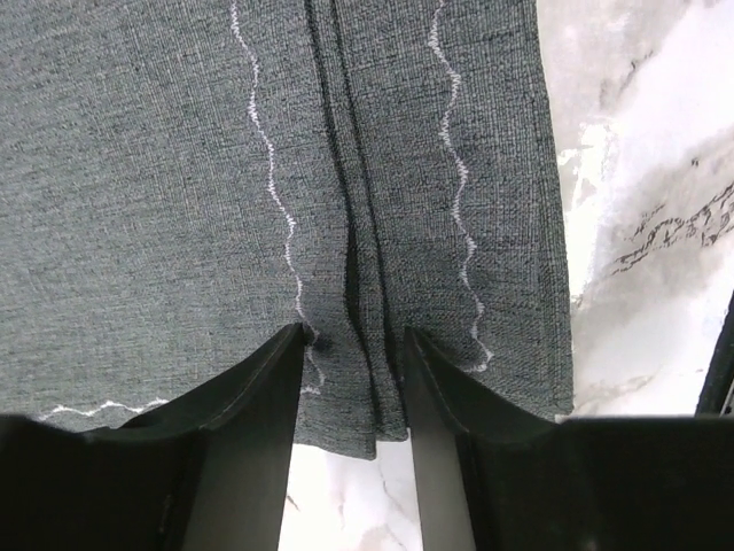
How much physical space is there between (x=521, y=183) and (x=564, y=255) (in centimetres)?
2.6

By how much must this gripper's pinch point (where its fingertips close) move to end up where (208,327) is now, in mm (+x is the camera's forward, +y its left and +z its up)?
(14, 53, 2)

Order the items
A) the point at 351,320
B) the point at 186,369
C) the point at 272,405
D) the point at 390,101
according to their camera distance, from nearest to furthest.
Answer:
the point at 272,405 → the point at 390,101 → the point at 351,320 → the point at 186,369

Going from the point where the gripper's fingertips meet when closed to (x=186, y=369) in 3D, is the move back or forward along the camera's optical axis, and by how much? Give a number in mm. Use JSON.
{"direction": "forward", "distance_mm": 22}

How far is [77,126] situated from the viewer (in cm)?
14.4

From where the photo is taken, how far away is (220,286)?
155 mm

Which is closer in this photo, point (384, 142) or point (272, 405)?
point (272, 405)

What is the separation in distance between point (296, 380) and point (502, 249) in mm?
70

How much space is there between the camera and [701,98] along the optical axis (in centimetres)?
11.0

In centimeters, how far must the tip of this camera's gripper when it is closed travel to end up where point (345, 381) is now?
1.6

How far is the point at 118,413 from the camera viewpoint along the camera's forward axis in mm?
182

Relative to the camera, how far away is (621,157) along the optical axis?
0.391 feet

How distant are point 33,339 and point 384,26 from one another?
0.18m

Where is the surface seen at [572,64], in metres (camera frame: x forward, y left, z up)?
(0.113, -0.052, 0.055)

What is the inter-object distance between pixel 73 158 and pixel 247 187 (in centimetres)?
6.3

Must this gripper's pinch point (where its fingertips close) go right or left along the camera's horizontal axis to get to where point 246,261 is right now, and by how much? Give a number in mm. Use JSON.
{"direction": "left", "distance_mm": 35}

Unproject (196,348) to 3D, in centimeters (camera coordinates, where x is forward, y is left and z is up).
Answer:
(16.7, 6.5, -2.5)

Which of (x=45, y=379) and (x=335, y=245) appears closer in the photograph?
(x=335, y=245)

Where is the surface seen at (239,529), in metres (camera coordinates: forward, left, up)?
(0.078, 0.023, -0.043)

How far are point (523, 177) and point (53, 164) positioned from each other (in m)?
0.15

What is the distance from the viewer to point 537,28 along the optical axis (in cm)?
11.0

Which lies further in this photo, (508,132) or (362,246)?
(362,246)

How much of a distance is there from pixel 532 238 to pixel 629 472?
3.98 inches

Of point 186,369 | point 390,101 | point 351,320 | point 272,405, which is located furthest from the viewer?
point 186,369

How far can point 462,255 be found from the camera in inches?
5.18

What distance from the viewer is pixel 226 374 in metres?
0.10

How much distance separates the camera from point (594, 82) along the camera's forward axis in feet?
0.37
